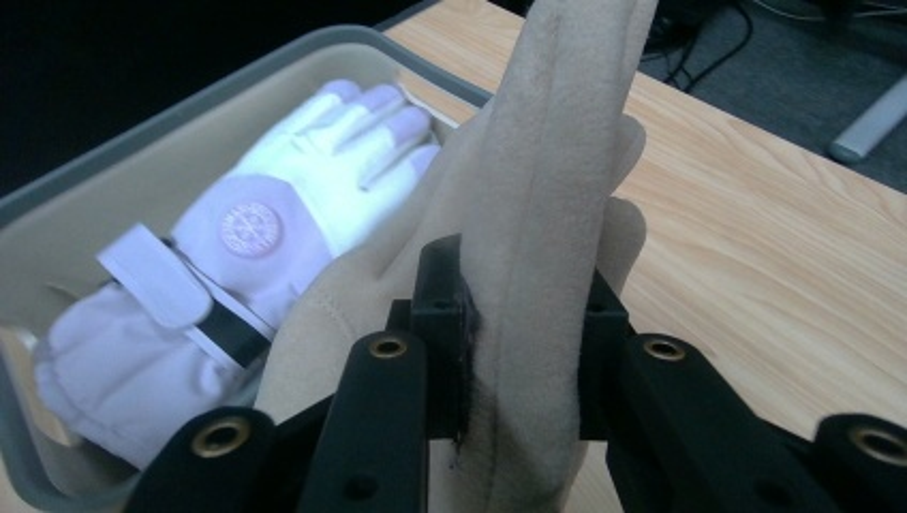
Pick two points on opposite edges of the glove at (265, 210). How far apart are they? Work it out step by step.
Real size ≈ 23.3 cm
Endpoints: (76, 430), (370, 90)
Size in the image = √((370 − 76)² + (430 − 90)²) = 449 px
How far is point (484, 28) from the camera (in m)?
0.458
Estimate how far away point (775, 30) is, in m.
1.423
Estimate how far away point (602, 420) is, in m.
0.079
